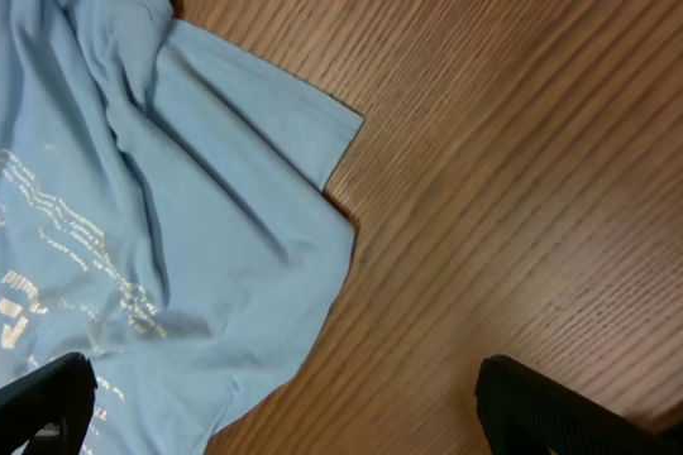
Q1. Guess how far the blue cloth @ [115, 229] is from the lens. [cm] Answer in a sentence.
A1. I'd estimate 31.4 centimetres.

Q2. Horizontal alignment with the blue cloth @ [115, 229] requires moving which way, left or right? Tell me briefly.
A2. Left, that's it.

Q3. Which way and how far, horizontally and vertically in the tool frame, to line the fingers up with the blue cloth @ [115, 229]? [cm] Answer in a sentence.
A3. Go 13.1 centimetres left and 6.1 centimetres down.

